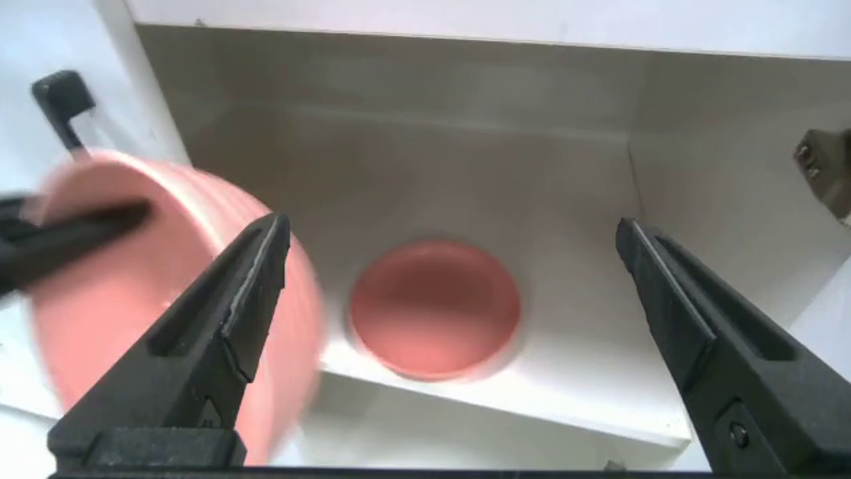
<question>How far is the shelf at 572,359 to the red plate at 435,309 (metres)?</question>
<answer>0.144 m</answer>
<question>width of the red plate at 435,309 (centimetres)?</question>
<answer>16.0 cm</answer>
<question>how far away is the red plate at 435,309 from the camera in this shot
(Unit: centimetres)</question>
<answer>45.6 cm</answer>
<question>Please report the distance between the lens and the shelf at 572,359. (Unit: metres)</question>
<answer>0.431 m</answer>
